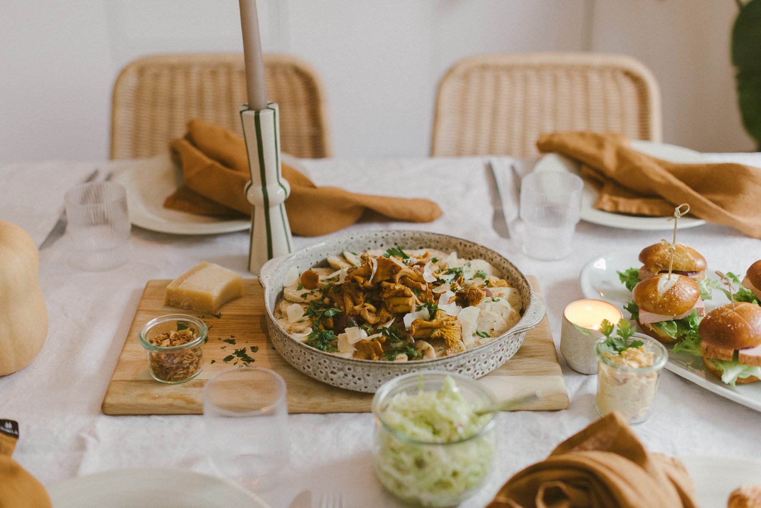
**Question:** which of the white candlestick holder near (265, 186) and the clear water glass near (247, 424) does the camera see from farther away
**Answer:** the white candlestick holder

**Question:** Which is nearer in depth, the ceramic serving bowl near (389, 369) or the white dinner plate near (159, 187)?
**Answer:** the ceramic serving bowl

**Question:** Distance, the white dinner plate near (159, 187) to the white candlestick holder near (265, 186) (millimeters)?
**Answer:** 296 millimeters

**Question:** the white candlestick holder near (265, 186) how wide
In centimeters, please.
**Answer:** 5.1 centimeters

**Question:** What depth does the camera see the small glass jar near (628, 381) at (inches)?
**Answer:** 36.3 inches

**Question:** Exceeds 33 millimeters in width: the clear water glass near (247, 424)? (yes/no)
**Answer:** yes

